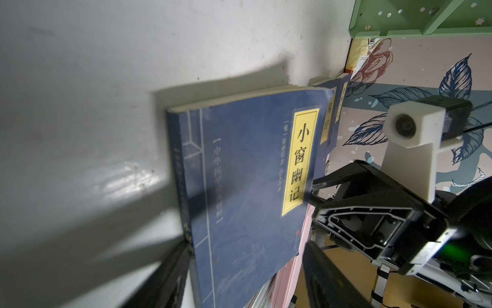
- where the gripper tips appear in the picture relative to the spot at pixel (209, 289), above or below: above
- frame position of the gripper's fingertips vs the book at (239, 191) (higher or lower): lower
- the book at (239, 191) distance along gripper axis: 2.2 centimeters
